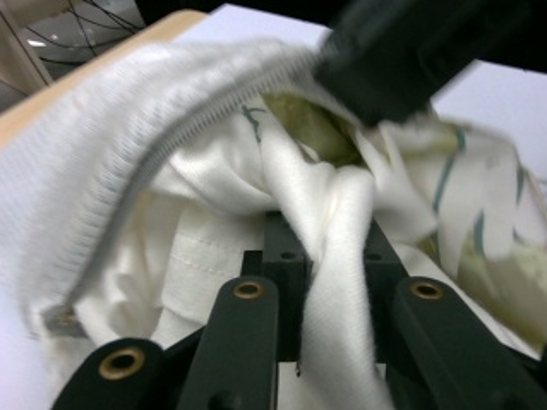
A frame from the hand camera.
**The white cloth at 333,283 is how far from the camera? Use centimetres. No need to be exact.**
7 centimetres

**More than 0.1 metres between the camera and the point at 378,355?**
no

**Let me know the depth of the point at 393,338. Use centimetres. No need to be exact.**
7 centimetres

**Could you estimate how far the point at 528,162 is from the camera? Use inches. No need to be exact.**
11 inches

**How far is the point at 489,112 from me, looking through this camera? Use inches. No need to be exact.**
12 inches

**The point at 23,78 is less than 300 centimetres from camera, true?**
yes

